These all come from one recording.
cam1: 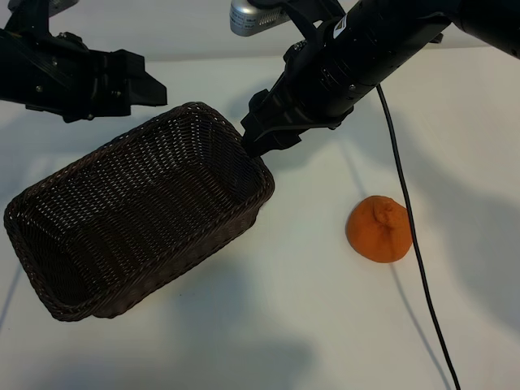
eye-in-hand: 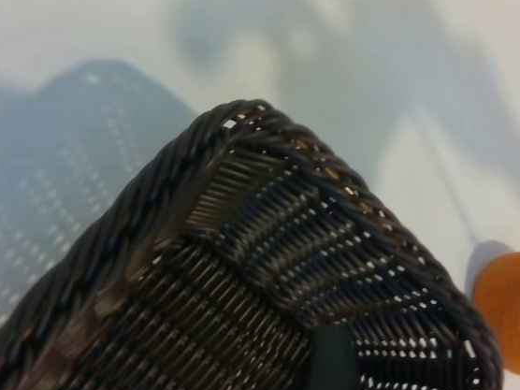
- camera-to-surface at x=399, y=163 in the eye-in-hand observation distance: 35.3 cm
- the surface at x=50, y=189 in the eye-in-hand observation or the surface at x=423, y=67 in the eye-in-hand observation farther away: The surface at x=423, y=67 in the eye-in-hand observation
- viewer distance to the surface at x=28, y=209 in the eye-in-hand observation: 22.6 cm
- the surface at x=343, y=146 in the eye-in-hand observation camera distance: 32.9 cm
